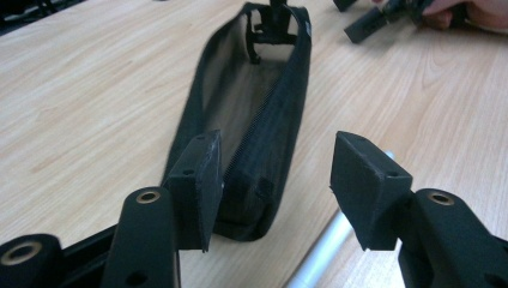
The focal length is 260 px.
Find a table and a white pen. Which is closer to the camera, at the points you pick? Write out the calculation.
Table: at (90, 90), depth ≈ 27.0 cm
White pen: at (326, 246), depth ≈ 16.8 cm
Depths: 16.8 < 27.0
Answer: white pen
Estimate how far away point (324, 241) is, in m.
0.17
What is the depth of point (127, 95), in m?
0.26
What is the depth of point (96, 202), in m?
0.19
